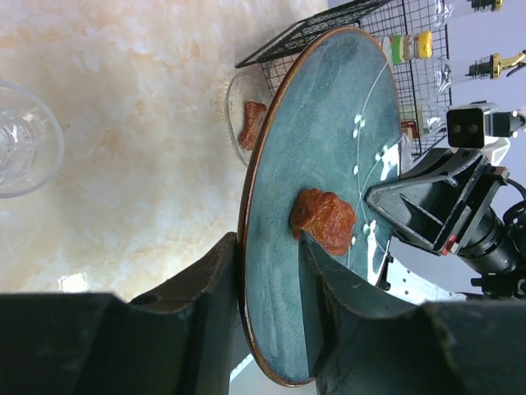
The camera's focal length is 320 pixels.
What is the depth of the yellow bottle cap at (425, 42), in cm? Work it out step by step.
True size ≈ 3.3 cm
Edge pixels: (425, 31), (425, 58)
Apparent size = 58 - 31 = 27 px
Depth = focal length × true size / apparent size = 320 × 3.3 / 27 = 39.1 cm
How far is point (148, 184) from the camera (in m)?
0.328
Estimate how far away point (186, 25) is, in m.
0.368
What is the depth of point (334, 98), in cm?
19.6
